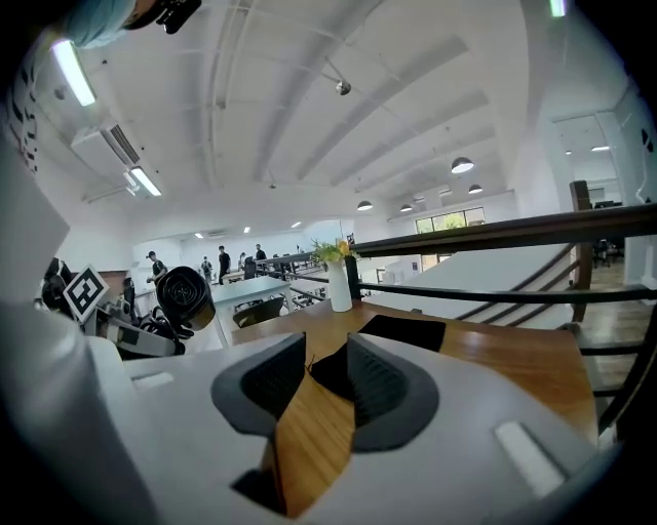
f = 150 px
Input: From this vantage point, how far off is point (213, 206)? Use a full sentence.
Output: The depth of point (213, 206) is 399 centimetres.
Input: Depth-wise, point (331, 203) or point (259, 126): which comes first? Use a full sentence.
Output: Checking point (331, 203) against point (259, 126), the one with less depth is point (259, 126).
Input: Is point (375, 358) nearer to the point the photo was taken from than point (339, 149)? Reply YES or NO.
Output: YES
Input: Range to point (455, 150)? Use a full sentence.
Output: The distance between the lens and point (455, 150) is 313 centimetres.
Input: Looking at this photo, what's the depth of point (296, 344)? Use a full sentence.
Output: The estimated depth of point (296, 344) from the camera is 9 centimetres.
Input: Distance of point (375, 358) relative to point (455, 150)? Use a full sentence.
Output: The 3D distance between point (455, 150) and point (375, 358) comes to 574 centimetres.
